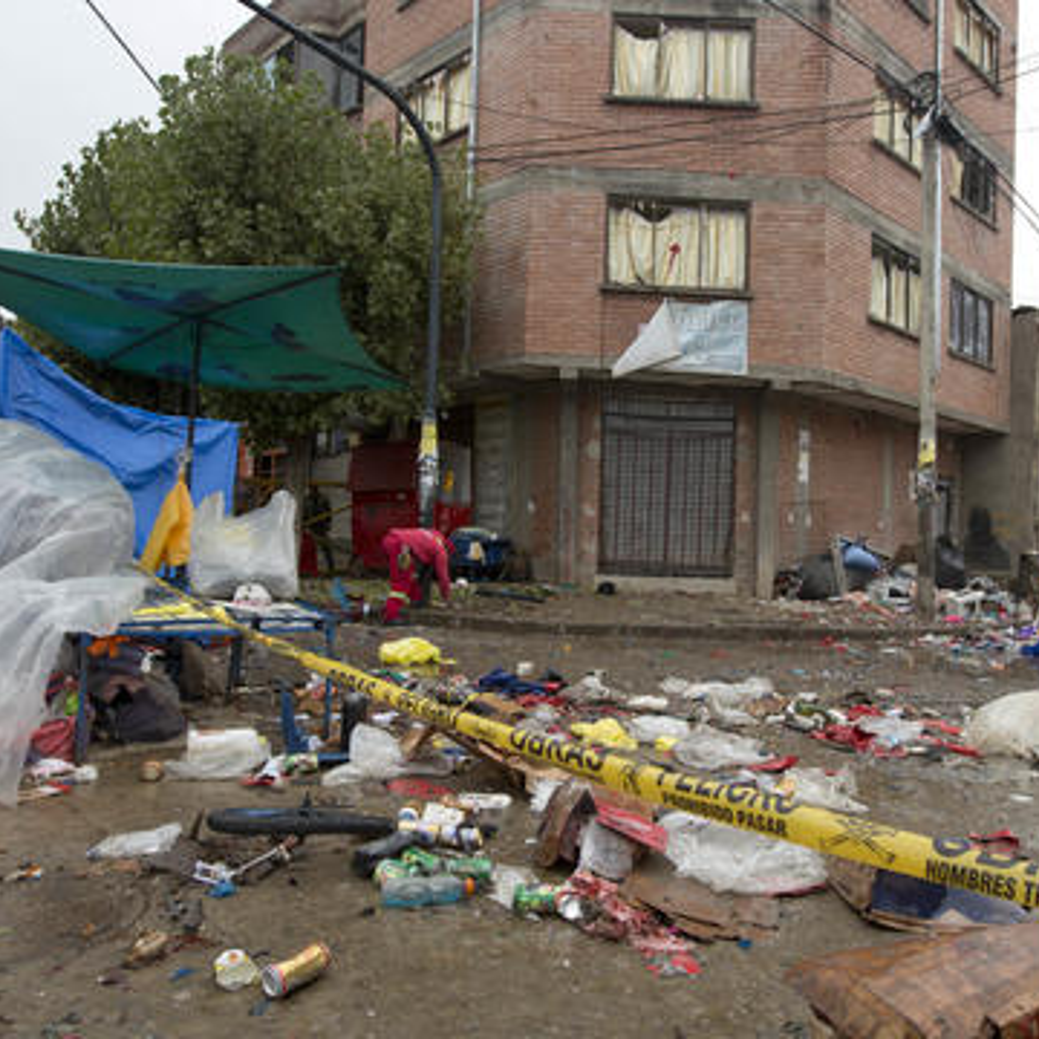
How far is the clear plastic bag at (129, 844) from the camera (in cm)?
318.9
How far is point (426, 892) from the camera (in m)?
2.873
